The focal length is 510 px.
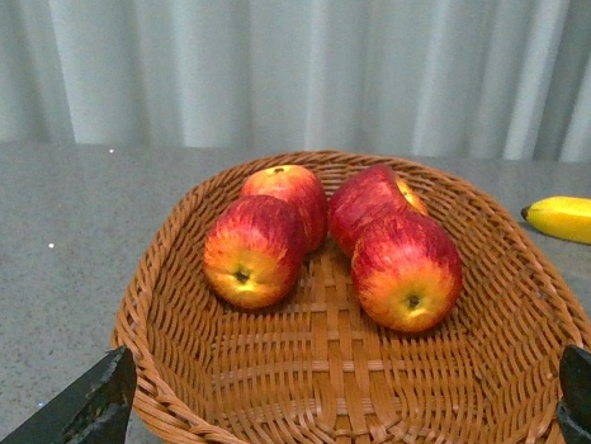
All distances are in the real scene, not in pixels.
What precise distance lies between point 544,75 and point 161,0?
45.7 centimetres

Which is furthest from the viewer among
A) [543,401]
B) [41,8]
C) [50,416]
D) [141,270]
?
[41,8]

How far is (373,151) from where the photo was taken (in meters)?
0.687

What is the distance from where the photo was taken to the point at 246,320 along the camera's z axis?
32.0 centimetres

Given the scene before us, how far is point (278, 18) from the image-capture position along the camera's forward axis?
61.1 centimetres

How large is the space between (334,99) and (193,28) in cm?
18.6

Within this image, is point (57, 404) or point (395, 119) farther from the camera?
point (395, 119)

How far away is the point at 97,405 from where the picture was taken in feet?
0.265

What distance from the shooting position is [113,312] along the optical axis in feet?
1.134

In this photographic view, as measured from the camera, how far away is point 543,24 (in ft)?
1.891

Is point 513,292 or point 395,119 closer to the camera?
point 513,292

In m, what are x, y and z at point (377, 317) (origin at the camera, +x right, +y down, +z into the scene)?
(0.049, 0.057, 0.300)

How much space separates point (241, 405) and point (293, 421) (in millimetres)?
28

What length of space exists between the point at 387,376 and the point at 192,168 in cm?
39.0

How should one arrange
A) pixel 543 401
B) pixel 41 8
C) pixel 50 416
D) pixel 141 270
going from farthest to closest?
pixel 41 8, pixel 141 270, pixel 543 401, pixel 50 416

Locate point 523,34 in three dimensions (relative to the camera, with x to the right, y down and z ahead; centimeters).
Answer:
(26.6, -21.8, 60.0)

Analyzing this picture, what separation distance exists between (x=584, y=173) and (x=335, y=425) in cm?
51.9

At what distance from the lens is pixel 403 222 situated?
0.985 feet

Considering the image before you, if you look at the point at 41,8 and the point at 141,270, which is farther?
the point at 41,8

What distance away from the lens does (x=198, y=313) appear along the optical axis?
1.001ft

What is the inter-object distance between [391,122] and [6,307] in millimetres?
490

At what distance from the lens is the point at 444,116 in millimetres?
641

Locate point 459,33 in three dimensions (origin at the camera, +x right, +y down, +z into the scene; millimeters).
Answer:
(190, -217, 595)
